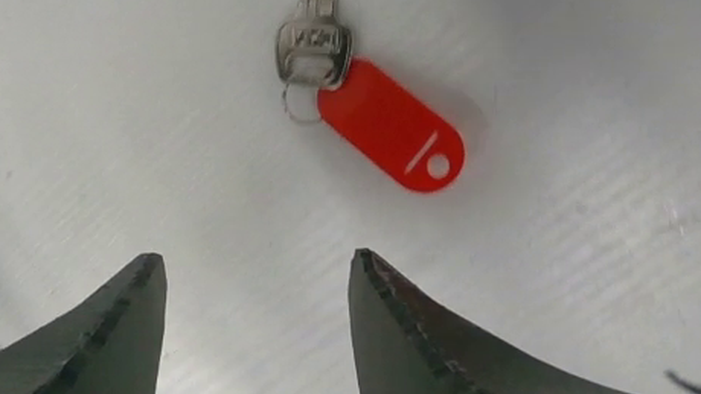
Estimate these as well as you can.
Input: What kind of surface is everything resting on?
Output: It's a pale grey, slightly shiny surface with faint streaks and marks.
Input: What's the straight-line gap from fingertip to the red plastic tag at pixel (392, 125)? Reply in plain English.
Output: Measured from the fingertips, the red plastic tag at pixel (392, 125) is 6.6 centimeters away.
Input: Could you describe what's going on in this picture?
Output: A metal key on a ring with a red tag lies on a pale, slightly shiny surface. Two dark gripper fingers reach in from the bottom of the view, open and not holding anything. A small dark object also pokes in at the lower right edge.
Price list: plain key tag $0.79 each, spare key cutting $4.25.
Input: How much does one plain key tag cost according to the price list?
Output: A plain key tag costs $0.79.
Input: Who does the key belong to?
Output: The photo can't tell me that.
